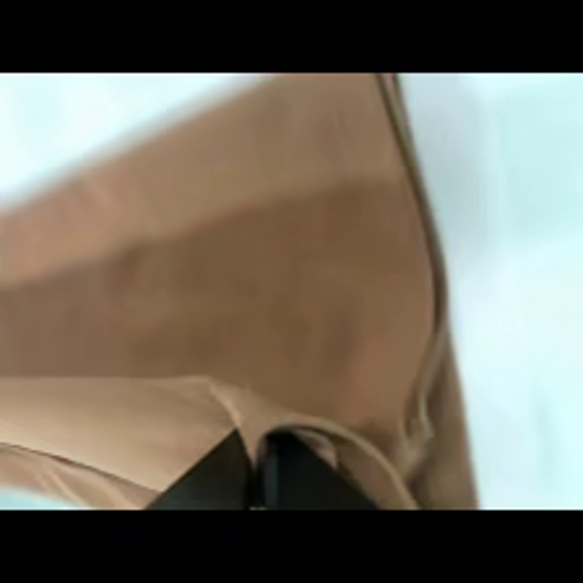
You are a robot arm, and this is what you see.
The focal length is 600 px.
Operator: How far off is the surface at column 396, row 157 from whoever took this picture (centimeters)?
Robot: Roughly 18.8 centimeters.
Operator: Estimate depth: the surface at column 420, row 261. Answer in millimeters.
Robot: Roughly 195 millimeters.
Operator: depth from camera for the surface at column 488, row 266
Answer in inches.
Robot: Approximately 7.2 inches.
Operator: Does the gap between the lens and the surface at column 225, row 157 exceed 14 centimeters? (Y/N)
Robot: Y
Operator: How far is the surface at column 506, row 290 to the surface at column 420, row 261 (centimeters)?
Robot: About 2.8 centimeters apart.
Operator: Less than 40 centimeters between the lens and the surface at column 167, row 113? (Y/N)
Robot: Y
